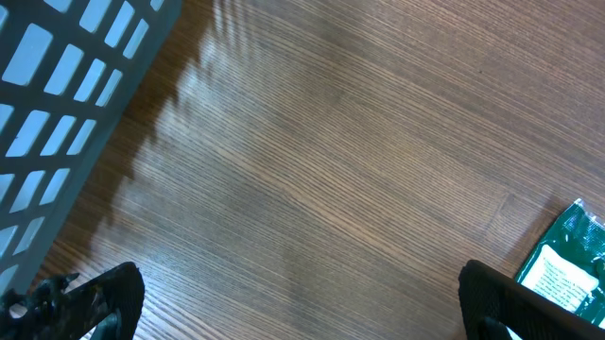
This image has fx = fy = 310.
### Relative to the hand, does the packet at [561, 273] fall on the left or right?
Right.

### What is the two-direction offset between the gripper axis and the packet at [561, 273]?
Right: 20.9 cm, down: 11.0 cm.

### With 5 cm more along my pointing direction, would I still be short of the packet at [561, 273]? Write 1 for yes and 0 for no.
1

